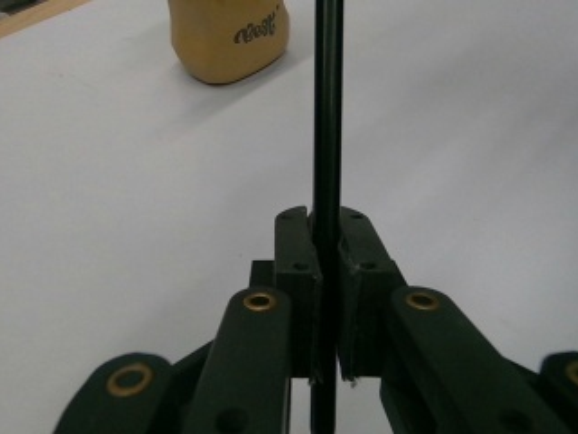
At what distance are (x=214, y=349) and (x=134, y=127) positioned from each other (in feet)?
0.752

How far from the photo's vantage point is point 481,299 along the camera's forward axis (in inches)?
6.79

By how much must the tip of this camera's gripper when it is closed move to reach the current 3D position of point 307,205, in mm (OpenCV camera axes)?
(3, -13, 95)

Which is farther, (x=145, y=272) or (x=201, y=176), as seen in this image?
(x=201, y=176)

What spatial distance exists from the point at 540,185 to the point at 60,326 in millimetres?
247

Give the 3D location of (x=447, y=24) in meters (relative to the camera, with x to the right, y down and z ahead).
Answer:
(0.122, -0.148, 0.303)

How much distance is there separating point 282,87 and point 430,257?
15.4 centimetres

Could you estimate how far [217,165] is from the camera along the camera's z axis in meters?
0.230

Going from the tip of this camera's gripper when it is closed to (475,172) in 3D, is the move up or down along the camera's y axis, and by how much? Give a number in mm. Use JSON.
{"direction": "up", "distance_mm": 31}

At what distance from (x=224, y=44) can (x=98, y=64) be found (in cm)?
12.3

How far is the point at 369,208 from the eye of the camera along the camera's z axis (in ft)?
0.672

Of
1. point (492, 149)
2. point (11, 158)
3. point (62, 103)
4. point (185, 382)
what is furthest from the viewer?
point (62, 103)

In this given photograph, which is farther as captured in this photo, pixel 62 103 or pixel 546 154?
pixel 62 103

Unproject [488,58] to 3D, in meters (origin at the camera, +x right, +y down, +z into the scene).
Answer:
(0.138, -0.110, 0.274)

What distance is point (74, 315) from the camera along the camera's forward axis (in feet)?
0.586

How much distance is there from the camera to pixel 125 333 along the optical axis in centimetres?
17.2

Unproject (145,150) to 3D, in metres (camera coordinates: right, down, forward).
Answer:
(-0.089, -0.041, 0.241)

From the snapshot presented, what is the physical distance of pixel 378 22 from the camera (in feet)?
1.022

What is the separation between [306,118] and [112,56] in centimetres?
17.5

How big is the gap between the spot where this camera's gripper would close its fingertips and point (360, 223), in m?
0.021

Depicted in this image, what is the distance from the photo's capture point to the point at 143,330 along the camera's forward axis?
0.567 feet

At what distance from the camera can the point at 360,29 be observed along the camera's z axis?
0.308 metres

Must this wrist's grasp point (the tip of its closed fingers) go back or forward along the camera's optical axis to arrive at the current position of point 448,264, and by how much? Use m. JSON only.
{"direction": "forward", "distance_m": 0.069}

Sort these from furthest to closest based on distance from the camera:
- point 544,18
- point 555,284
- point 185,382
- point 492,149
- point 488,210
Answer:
point 544,18, point 492,149, point 488,210, point 555,284, point 185,382

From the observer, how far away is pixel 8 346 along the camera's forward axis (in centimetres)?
17.1

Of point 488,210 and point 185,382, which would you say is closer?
point 185,382
